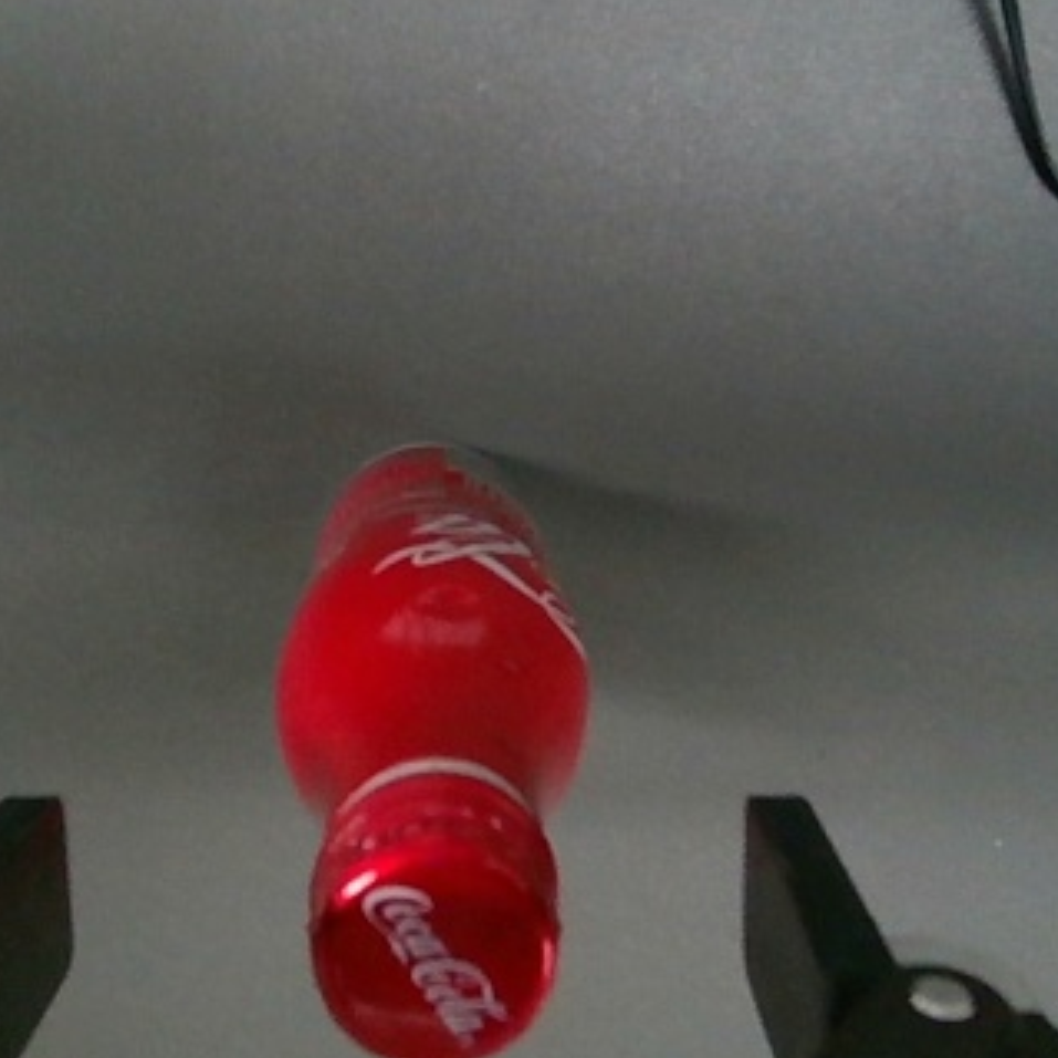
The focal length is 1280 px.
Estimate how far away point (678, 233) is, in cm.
31.0
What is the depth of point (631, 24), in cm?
30.4
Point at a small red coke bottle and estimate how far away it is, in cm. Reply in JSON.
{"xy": [436, 664], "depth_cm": 17.4}
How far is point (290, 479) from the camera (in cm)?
31.2
